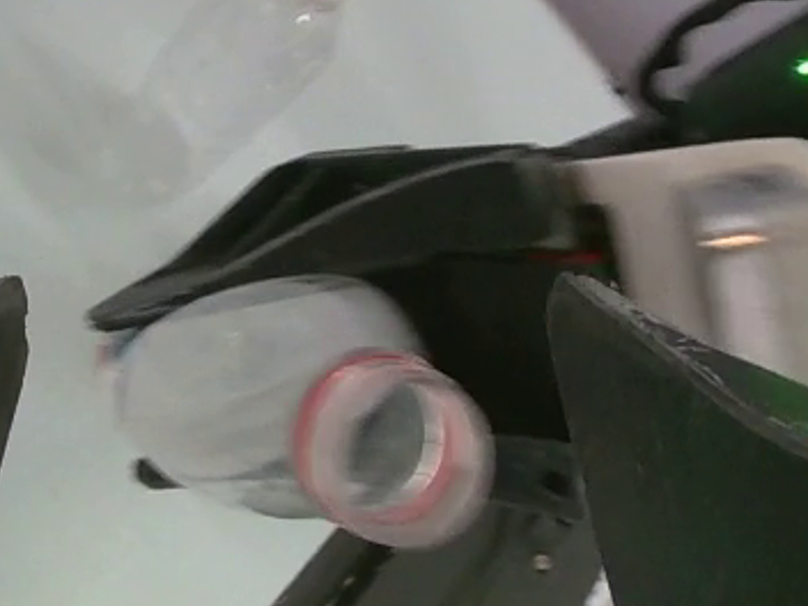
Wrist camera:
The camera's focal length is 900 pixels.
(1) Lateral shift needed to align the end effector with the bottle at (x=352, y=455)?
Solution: Right by 12 millimetres
